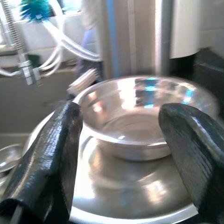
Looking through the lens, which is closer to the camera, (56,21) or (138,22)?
(138,22)

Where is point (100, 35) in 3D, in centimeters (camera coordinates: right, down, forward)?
(-1.7, -11.2, 26.6)

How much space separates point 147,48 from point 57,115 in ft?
0.700

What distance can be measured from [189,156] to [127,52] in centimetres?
21.6

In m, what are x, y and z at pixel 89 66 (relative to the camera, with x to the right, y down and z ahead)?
(-0.054, -0.109, 0.433)

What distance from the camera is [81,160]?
0.627ft

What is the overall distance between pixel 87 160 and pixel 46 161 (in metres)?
0.138

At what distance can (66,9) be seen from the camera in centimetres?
46.3

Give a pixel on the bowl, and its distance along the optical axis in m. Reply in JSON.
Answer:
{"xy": [140, 121], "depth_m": 0.205}

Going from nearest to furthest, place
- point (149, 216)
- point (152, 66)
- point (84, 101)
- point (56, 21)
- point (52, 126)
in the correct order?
point (52, 126), point (149, 216), point (84, 101), point (152, 66), point (56, 21)

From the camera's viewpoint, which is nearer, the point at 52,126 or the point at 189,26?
the point at 52,126

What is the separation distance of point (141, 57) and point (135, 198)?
7.43 inches

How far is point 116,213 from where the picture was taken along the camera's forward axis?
0.133 m

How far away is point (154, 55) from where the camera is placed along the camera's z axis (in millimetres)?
260

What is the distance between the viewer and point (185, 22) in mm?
302

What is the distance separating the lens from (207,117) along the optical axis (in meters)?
0.073

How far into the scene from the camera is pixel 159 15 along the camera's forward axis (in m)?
0.236

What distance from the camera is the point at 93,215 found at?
0.427 ft
